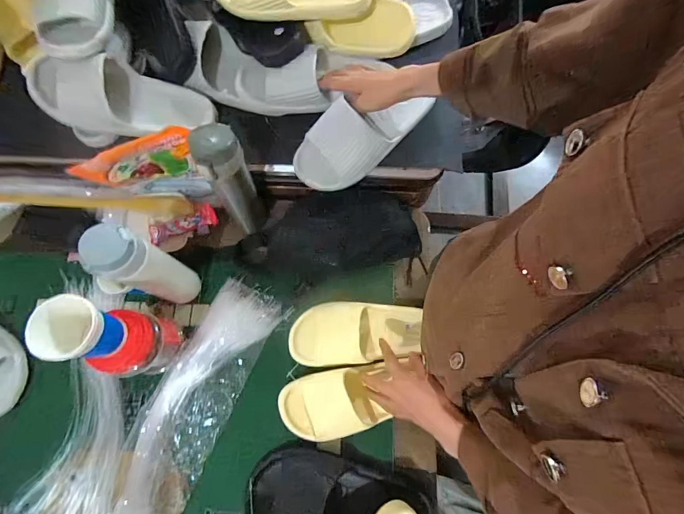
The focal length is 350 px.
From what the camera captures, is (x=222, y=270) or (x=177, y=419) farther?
(x=222, y=270)

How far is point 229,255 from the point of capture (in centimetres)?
66.3

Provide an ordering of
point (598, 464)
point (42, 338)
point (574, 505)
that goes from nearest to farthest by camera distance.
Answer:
point (598, 464) < point (574, 505) < point (42, 338)

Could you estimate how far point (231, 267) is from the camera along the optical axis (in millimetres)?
662

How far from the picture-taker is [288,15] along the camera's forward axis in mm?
544

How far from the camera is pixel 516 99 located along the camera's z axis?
0.42m

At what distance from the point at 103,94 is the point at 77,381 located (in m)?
0.46

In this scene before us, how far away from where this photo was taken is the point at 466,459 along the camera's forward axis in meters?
0.37

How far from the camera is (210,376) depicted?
22.94 inches

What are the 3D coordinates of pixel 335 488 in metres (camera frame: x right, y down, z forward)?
(-0.010, 0.341, 0.501)

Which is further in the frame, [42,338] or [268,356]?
[268,356]

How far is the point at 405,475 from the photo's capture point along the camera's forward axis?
53.5 cm

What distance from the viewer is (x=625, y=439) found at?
18.1cm

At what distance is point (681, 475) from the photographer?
15.8cm

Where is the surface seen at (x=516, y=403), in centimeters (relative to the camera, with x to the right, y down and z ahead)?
(14.8, 12.4, 29.1)

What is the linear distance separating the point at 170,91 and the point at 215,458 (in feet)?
1.97

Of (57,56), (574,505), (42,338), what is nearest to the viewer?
(574,505)

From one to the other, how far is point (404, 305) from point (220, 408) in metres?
0.36

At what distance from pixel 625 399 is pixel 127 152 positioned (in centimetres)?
58.0

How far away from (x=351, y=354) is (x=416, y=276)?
181mm

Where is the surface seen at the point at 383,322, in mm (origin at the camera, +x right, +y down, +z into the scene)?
(70, 114, 598)

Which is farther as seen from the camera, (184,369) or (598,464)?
(184,369)

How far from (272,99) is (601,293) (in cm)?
53.1
